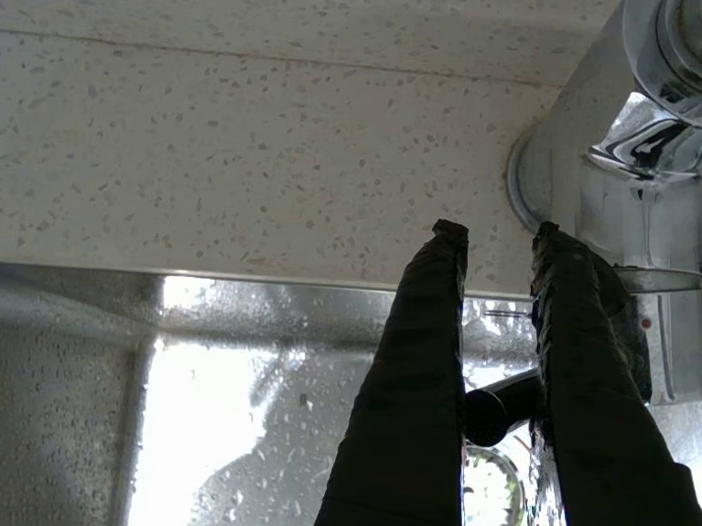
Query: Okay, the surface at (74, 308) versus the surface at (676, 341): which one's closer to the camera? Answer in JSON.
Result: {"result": "surface at (676, 341)"}
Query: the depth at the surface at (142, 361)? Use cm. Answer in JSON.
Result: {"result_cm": 44.5}
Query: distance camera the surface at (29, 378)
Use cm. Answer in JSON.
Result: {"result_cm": 33.3}
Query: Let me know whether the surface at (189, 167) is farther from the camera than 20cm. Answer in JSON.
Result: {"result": true}
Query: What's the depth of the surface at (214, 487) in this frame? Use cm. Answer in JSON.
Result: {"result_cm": 43.4}
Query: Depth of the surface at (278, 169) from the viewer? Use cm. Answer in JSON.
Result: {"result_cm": 25.5}
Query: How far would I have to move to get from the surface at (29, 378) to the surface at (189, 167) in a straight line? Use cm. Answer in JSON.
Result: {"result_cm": 16.1}
